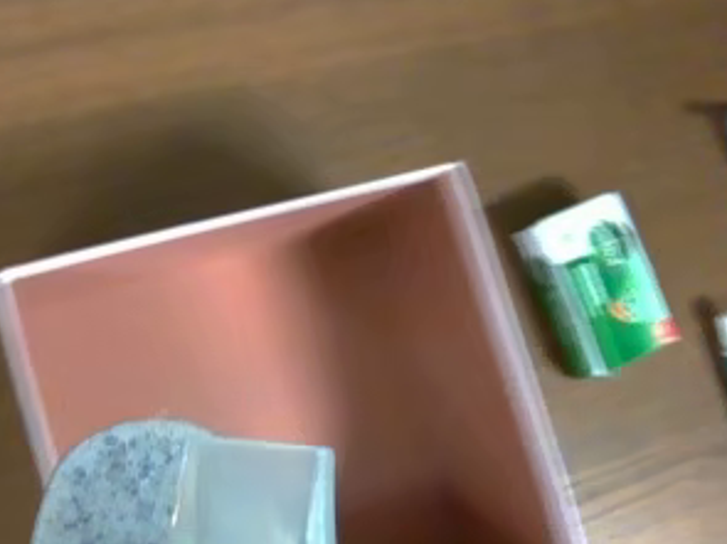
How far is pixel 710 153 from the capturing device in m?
0.533

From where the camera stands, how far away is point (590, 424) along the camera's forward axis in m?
0.459

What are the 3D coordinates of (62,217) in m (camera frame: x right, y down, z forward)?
(-0.142, -0.026, 0.365)

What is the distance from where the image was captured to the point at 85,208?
1.213 feet

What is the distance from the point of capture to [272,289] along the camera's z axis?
1.318 feet

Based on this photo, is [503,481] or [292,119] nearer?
[503,481]

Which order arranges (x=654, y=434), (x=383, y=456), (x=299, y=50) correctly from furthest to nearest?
(x=654, y=434)
(x=299, y=50)
(x=383, y=456)

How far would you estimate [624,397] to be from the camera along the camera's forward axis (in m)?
0.471

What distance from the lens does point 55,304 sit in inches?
14.01

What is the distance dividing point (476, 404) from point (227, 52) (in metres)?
0.217

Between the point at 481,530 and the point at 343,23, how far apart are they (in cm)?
27.5

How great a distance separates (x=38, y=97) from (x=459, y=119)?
22.8cm

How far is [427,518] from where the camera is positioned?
0.406 metres

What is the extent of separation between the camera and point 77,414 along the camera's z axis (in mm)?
352

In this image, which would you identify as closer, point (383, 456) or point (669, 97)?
point (383, 456)

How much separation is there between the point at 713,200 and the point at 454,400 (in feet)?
0.790

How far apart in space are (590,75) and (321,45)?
16.8cm

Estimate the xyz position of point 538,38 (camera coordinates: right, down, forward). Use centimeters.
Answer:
(9.8, -13.5, 50.1)

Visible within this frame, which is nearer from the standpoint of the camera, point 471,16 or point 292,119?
point 292,119

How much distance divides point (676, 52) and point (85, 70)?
36.1cm

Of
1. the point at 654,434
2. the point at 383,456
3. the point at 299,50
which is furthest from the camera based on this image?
the point at 654,434

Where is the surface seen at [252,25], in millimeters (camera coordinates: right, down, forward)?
(-60, -129, 428)

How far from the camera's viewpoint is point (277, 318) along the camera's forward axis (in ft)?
1.312
